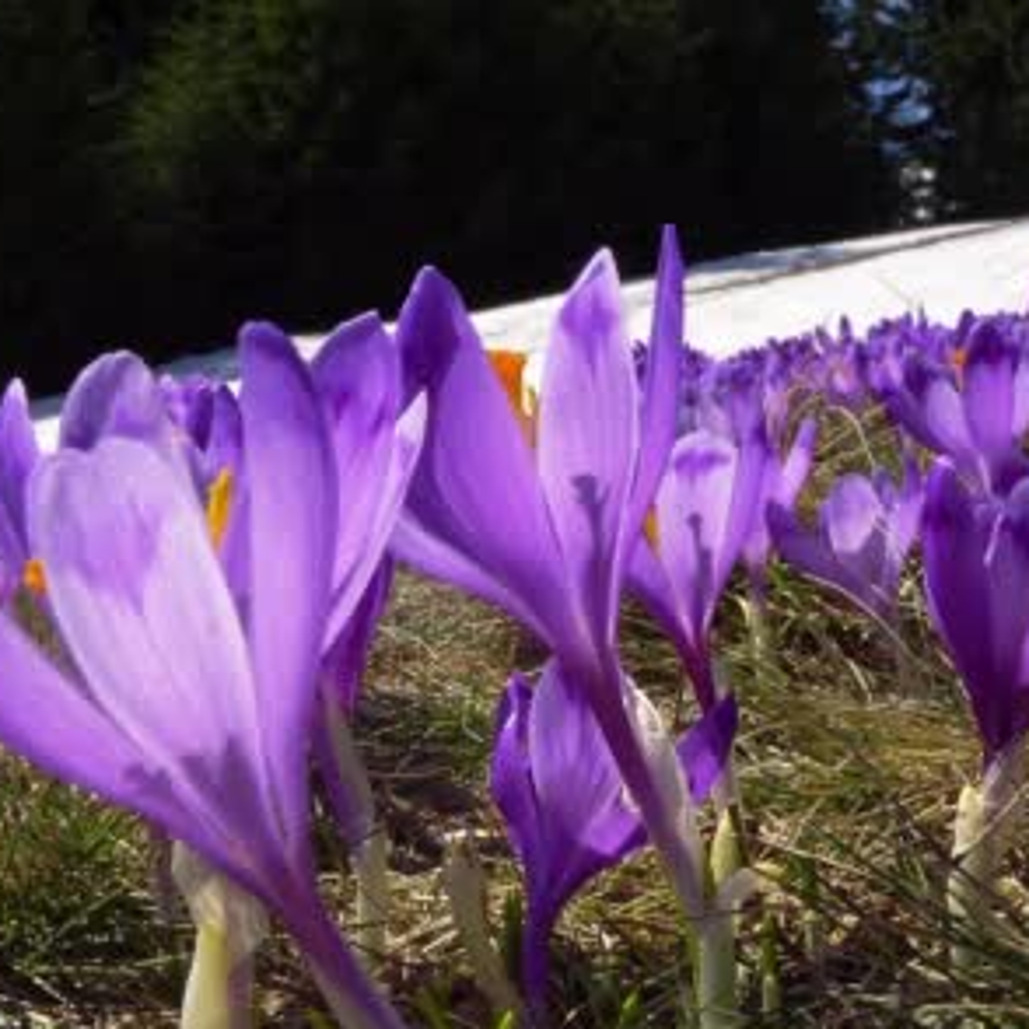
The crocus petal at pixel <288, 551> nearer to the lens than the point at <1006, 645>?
yes
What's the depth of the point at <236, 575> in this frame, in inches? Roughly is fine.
about 10in
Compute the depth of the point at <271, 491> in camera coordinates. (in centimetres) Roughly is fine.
about 24cm
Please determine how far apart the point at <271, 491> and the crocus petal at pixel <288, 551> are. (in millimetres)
about 6mm
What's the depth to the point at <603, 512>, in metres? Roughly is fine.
about 0.29m
